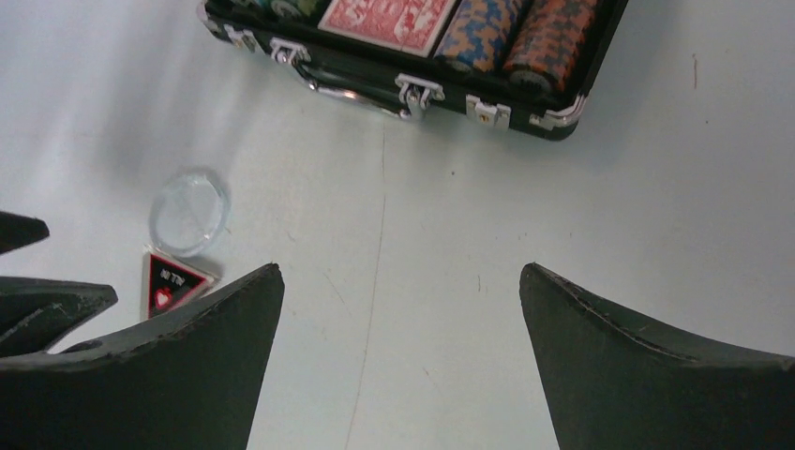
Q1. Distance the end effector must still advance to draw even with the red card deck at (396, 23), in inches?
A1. 8.1 in

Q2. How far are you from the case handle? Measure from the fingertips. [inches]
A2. 5.9 in

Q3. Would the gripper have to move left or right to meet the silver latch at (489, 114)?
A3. right

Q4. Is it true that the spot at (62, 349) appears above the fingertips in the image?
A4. no

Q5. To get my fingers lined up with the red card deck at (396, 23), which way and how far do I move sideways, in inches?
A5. 0.1 in to the left

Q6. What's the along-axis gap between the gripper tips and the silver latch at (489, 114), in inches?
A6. 4.8 in

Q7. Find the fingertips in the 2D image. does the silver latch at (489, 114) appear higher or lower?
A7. higher

